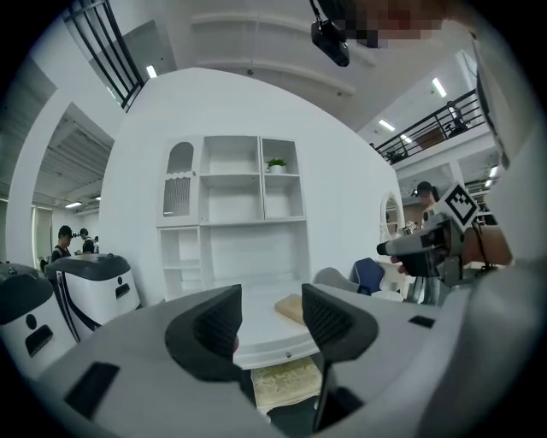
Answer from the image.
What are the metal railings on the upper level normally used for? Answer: Keeping people from falling
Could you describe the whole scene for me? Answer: This is a wide, fisheye view of a bright indoor space with white walls and a white shelving unit in the middle. Dark gripper jaws reach in from the bottom, and people wearing dark caps can be seen at the sides. Railings and ceiling lights are visible higher up.
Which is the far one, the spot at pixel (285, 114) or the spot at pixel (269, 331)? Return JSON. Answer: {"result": "spot at pixel (285, 114)"}
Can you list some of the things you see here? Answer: White shelves, a plant, chairs, people, railings, ceiling lights
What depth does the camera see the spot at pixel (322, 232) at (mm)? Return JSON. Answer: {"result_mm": 1185}
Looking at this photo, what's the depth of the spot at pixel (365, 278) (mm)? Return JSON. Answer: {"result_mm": 1109}
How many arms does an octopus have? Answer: An octopus has eight arms.
